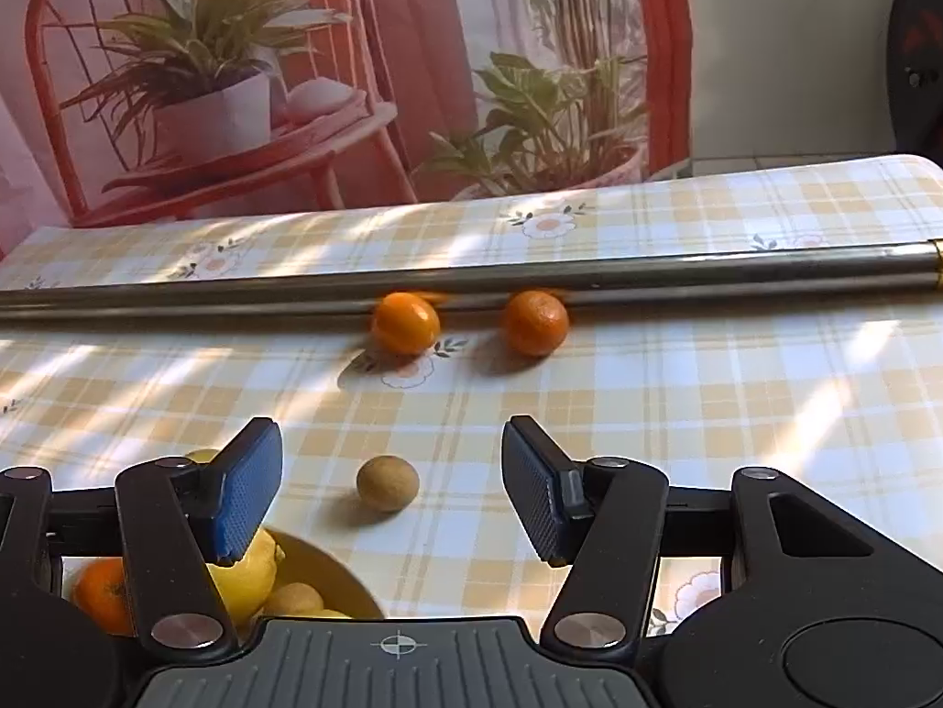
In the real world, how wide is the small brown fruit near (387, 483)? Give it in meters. About 0.029 m across.
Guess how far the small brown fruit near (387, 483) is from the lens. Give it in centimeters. Somewhere near 30.4 cm.
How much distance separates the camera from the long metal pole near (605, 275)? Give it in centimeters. It's about 38.0 cm away.
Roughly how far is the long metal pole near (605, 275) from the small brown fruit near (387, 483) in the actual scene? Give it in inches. Just about 6.8 in.
